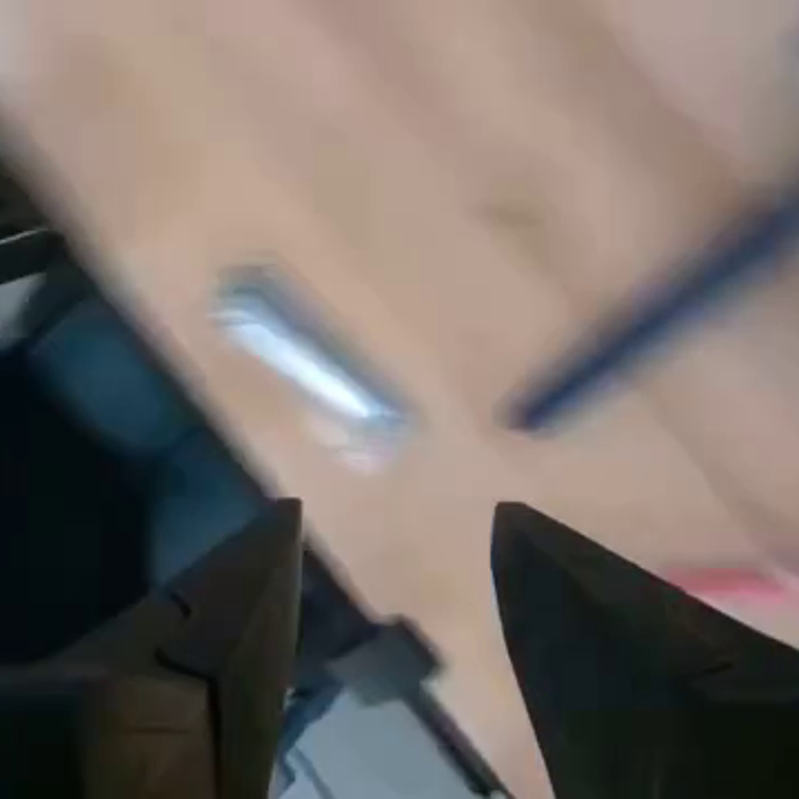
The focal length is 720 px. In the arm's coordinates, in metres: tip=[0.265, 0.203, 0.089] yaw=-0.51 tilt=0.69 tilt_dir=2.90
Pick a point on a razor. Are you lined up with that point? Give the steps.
Razor: at (682, 289)
Spot straight below the gripper: (629, 328)
Offset right in the image: about 0.009 m
Offset up in the image: about 0.012 m
Image right, in the arm's axes = (cos(yaw), sin(yaw)) = (cos(-0.51), sin(-0.51)) = (0.873, -0.488)
Image up, in the arm's axes = (-sin(yaw), cos(yaw)) = (0.488, 0.873)
Move = offset right * image right + offset up * image up = 0.009 * (0.873, -0.488) + 0.012 * (0.488, 0.873) = (0.014, 0.006) m
Goal = tip + move = (0.265, 0.203) + (0.014, 0.006) = (0.279, 0.209) m
Length of the move = sqrt(0.014^2 + 0.006^2) = 0.015 m
Lined up (within 0.02 m)? 0.015 < 0.02, so yes
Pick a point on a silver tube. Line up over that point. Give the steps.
Silver tube: at (302, 380)
Spot straight below the gripper: (629, 328)
Offset right in the image: about -0.101 m
Offset up in the image: about -0.046 m
Image right, in the arm's axes = (cos(yaw), sin(yaw)) = (cos(-0.51), sin(-0.51)) = (0.873, -0.488)
Image up, in the arm's axes = (-sin(yaw), cos(yaw)) = (0.488, 0.873)
Move = offset right * image right + offset up * image up = -0.101 * (0.873, -0.488) + (-0.046) * (0.488, 0.873) = (-0.111, 0.009) m
Goal = tip + move = (0.265, 0.203) + (-0.111, 0.009) = (0.154, 0.212) m
Length of the move = sqrt((-0.111)^2 + 0.009^2) = 0.111 m
Lined up to begin with (within 0.02 m)? 0.111 >= 0.02, so no
